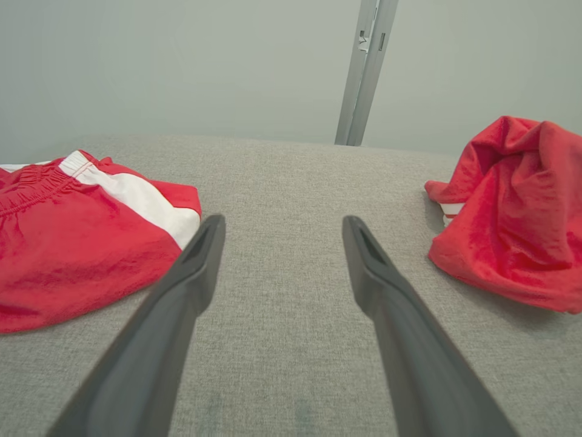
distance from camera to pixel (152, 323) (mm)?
Approximately 65mm.
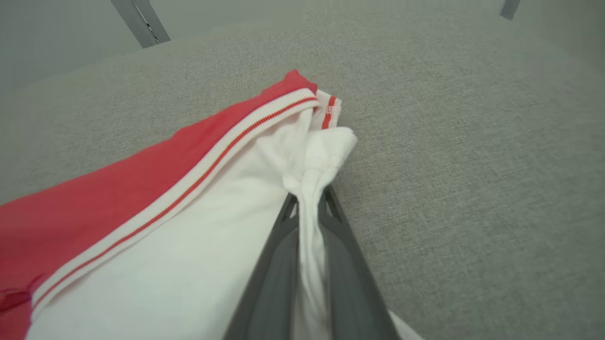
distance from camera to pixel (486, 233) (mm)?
Approximately 107mm.
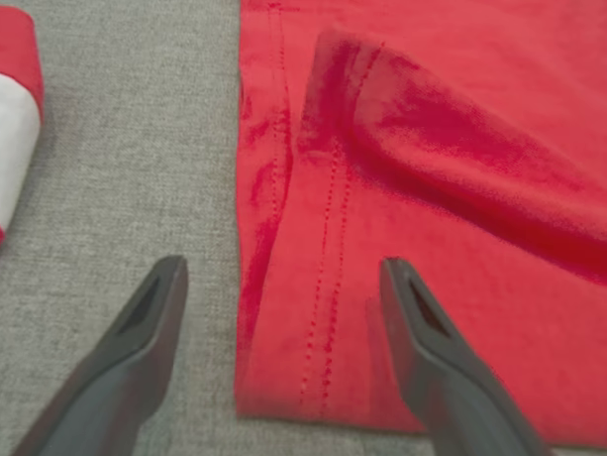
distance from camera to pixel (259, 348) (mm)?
Approximately 107mm.
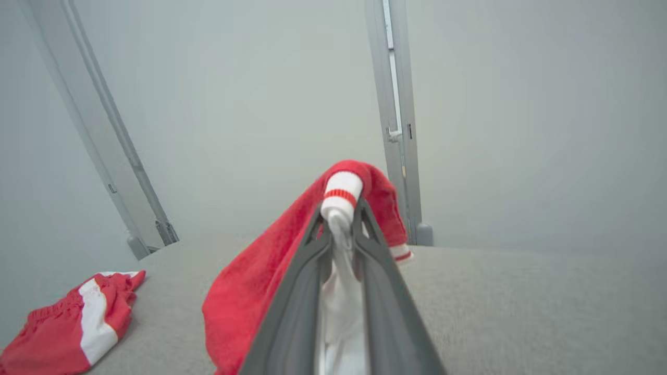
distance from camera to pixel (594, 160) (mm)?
Approximately 479mm.
